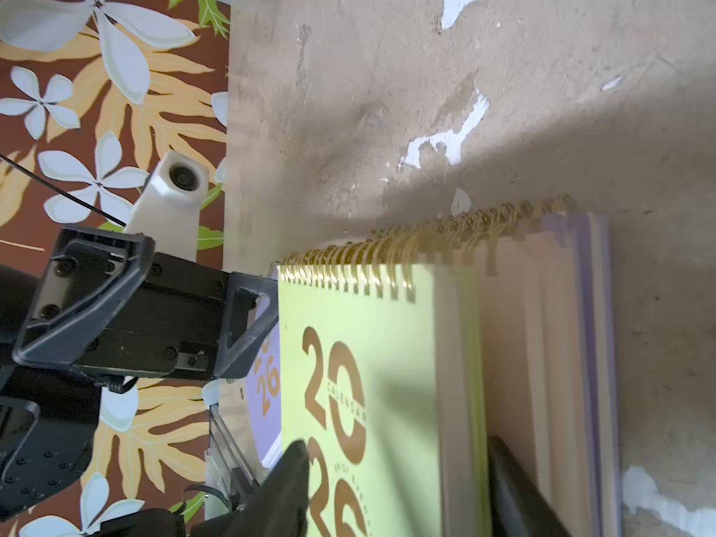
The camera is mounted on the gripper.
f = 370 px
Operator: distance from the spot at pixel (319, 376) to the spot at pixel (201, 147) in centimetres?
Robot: My estimate is 67.0 centimeters.
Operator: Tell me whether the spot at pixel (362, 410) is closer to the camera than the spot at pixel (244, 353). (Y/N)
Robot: Y
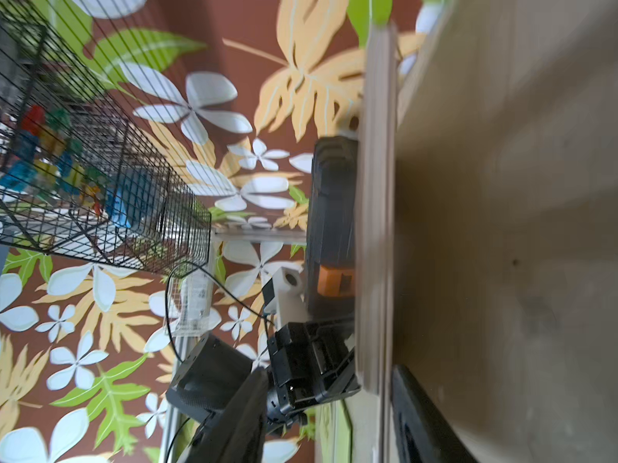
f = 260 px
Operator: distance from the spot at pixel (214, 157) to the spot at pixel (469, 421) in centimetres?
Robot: My estimate is 46.0 centimeters.
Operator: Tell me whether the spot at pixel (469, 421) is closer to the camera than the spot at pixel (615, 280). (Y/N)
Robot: N
